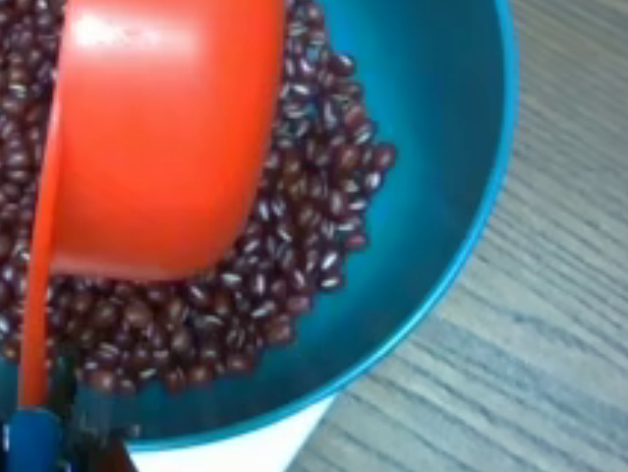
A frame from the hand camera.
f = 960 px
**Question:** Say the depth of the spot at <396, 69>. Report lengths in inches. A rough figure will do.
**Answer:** 10 inches

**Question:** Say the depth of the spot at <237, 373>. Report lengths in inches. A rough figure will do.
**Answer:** 10 inches

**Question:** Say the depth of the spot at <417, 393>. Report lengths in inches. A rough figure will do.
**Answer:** 12 inches

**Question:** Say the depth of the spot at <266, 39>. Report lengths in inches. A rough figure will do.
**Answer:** 5 inches

